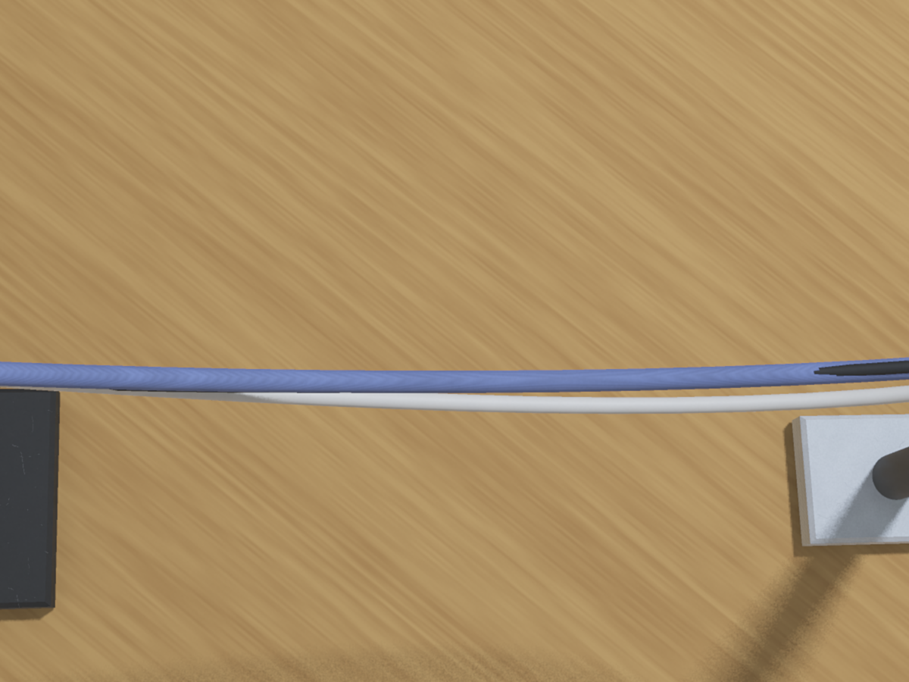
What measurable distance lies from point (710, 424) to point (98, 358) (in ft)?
0.881

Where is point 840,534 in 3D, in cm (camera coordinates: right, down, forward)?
(16.5, 8.3, 64.3)

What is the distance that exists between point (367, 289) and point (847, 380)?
0.296m

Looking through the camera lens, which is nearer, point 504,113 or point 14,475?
point 14,475

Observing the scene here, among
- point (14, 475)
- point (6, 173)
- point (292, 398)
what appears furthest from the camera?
point (6, 173)

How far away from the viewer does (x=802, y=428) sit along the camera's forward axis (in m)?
0.653

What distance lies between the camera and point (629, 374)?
406mm

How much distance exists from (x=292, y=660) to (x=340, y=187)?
0.681 feet

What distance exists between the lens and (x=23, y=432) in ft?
2.033

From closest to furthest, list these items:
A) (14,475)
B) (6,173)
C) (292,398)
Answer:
(292,398) < (14,475) < (6,173)

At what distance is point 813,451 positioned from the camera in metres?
0.650

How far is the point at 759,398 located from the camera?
451mm

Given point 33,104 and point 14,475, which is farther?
point 33,104

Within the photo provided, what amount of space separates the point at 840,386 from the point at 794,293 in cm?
4.7

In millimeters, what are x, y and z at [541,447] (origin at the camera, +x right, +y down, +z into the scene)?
(38, 46, 654)

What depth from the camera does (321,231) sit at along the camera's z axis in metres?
0.666

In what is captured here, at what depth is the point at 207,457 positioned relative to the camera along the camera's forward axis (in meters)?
0.640

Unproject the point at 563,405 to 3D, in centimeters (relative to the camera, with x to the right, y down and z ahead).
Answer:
(3.2, 1.9, 44.3)

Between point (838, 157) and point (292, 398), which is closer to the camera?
point (292, 398)

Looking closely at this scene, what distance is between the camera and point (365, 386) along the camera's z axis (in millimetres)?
396

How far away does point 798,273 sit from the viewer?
0.683m

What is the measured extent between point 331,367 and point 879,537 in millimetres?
248

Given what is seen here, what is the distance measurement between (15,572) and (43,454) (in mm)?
49
